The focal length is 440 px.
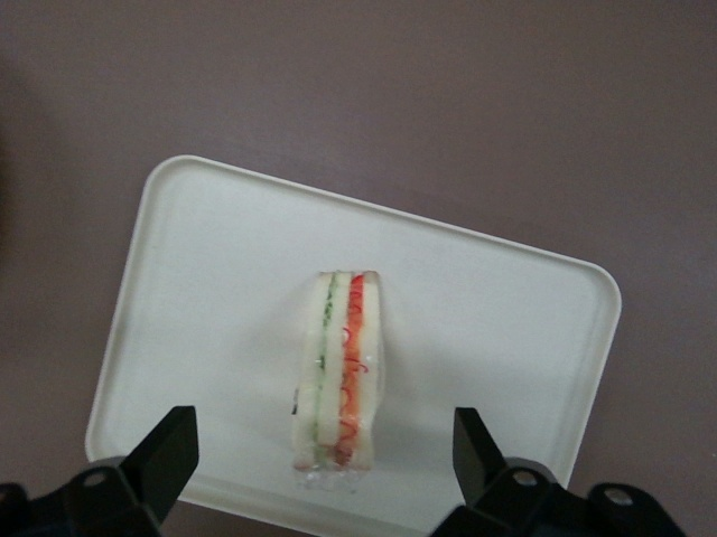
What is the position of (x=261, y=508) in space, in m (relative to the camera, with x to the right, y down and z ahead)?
(-0.082, 0.191, 0.352)

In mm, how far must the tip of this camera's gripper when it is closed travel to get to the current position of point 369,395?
119

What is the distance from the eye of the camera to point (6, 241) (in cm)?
34.2

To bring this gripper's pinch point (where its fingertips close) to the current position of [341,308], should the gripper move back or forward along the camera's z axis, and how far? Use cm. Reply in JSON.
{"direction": "forward", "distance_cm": 13.5}

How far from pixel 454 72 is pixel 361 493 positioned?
34.7cm

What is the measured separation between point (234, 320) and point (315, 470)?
0.133 meters

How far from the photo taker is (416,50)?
339mm

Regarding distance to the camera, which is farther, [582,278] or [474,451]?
[582,278]

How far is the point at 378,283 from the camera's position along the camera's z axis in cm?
34.4

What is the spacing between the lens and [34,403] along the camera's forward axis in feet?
1.143

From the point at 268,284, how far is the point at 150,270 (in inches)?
3.70

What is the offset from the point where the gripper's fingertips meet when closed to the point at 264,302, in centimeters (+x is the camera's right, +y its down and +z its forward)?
(-6.5, -3.0, 18.2)

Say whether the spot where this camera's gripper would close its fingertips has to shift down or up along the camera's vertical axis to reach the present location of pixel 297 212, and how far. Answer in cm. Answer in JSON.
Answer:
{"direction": "up", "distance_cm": 10.2}

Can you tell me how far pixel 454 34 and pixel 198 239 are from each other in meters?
0.258

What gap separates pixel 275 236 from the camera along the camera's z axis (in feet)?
1.127

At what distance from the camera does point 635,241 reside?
0.347 m

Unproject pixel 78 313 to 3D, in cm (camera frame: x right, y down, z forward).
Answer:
(-22.6, 3.2, 34.6)

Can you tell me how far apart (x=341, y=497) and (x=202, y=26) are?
392 mm

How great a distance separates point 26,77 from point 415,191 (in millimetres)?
315

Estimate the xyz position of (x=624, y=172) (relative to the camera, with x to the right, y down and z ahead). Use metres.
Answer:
(0.210, -0.081, 0.345)

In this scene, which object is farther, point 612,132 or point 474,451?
point 612,132

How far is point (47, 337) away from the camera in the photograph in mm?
346

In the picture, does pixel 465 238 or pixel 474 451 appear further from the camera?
pixel 465 238

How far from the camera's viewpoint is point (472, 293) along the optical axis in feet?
1.140

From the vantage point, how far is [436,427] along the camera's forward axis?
35.2 cm
